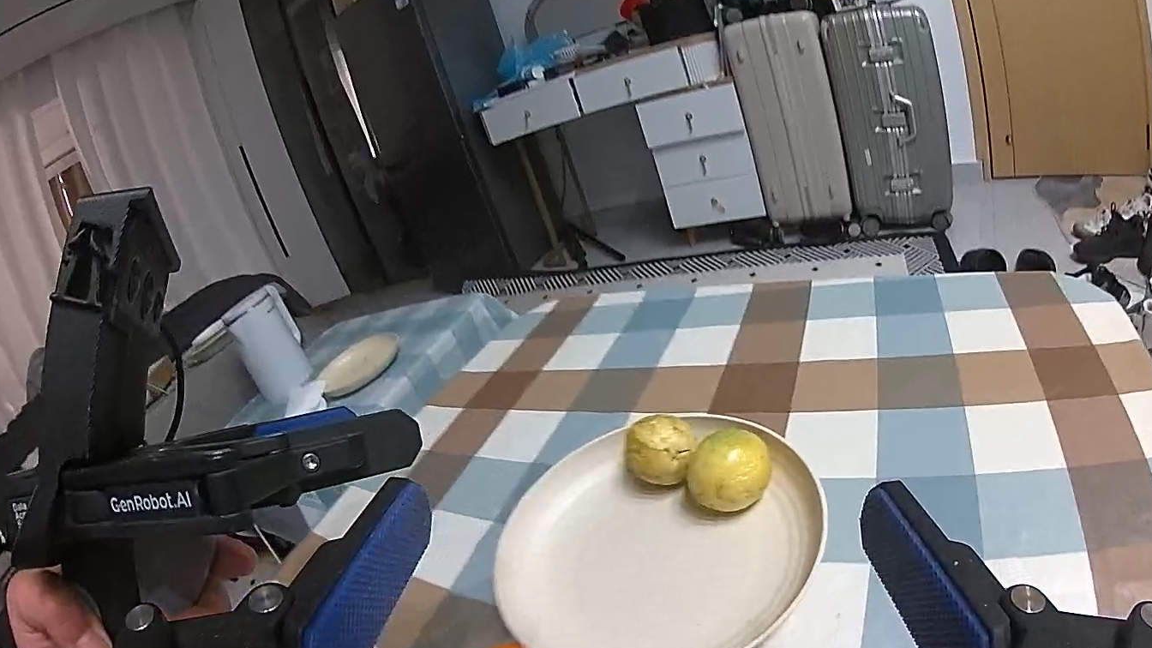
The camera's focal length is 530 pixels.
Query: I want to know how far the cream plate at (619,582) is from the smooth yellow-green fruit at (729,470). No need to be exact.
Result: 9 cm
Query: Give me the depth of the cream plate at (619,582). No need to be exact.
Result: 29 cm
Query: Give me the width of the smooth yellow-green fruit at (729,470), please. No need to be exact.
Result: 5 cm
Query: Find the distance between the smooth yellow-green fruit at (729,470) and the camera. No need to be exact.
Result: 29 cm
